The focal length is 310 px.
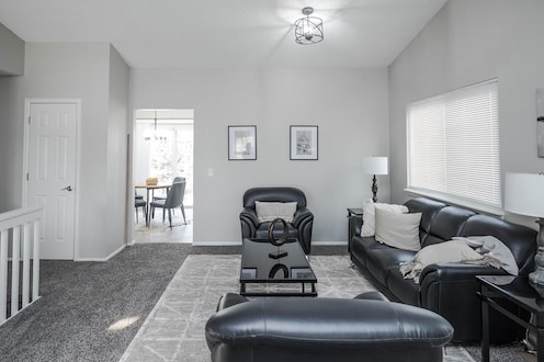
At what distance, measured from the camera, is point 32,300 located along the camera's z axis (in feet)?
8.96

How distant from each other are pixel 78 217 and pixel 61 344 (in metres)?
2.35

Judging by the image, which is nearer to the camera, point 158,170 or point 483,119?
point 483,119

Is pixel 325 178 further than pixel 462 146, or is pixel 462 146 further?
pixel 325 178

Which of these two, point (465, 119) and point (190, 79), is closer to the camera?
point (465, 119)

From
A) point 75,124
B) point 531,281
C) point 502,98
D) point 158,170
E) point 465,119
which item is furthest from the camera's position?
point 158,170

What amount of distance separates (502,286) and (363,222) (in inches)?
71.3

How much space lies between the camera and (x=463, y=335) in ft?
7.08

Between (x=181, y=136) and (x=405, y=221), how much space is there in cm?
702

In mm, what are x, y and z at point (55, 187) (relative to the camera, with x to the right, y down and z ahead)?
(-2950, 83, 4008)

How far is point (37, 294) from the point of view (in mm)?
2786

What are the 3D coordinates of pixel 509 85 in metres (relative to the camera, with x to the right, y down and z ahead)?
(1.94, -0.79, 2.68)

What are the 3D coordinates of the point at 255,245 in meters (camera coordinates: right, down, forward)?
(-0.19, 0.69, 3.29)

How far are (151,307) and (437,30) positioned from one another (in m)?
4.25

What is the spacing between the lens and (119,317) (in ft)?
8.12

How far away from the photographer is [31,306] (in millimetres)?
2621

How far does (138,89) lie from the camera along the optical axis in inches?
191

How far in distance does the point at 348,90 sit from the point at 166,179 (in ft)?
19.0

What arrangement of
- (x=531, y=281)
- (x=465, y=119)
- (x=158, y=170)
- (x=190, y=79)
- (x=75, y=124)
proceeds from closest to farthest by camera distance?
(x=531, y=281), (x=465, y=119), (x=75, y=124), (x=190, y=79), (x=158, y=170)

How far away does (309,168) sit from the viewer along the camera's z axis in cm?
507

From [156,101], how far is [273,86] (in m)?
1.91

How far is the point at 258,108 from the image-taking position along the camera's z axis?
501cm

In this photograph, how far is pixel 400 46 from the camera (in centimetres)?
448
